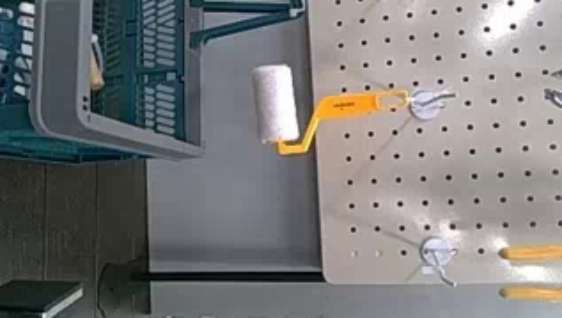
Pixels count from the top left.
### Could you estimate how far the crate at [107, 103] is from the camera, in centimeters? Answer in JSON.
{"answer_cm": 41.0}

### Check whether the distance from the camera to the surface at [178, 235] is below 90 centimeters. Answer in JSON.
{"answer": true}

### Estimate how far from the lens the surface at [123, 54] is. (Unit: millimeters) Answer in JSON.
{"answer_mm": 413}

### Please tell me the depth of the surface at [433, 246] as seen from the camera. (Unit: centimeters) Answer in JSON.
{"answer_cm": 46.0}

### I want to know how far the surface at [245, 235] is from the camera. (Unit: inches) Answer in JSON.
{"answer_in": 21.4}

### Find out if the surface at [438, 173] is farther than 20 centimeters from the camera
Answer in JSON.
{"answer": true}

